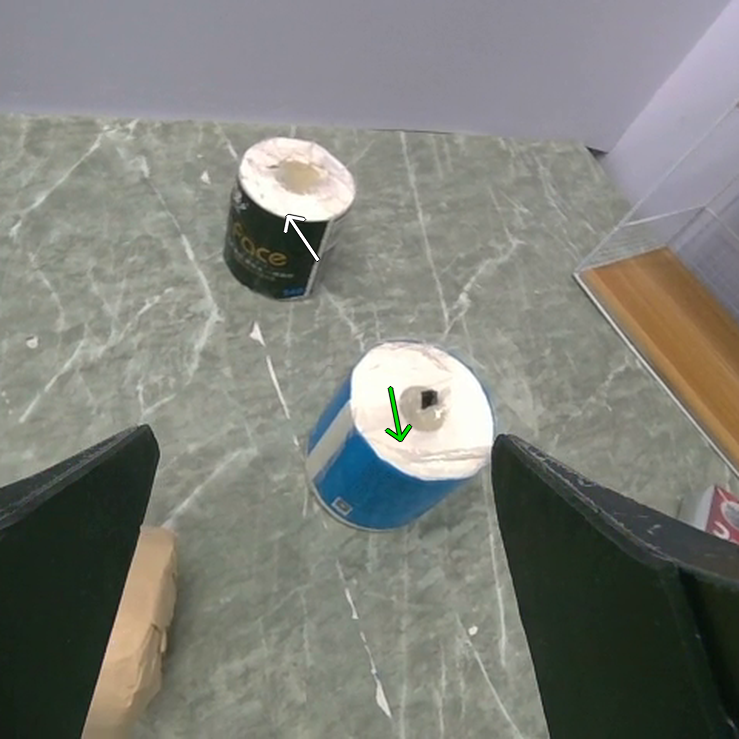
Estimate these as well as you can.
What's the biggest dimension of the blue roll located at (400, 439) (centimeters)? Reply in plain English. Roughly 14.8 centimetres at its longest.
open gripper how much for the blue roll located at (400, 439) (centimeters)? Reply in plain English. It measures about 10.2 centimetres.
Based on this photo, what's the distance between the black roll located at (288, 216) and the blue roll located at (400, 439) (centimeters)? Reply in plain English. I get 20.3 centimetres.
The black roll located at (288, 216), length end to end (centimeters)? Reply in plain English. 13.8 centimetres, roughly.
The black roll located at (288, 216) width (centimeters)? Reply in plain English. Probably around 8.6 centimetres.
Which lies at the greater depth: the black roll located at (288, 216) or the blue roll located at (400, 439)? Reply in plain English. My answer is the black roll.
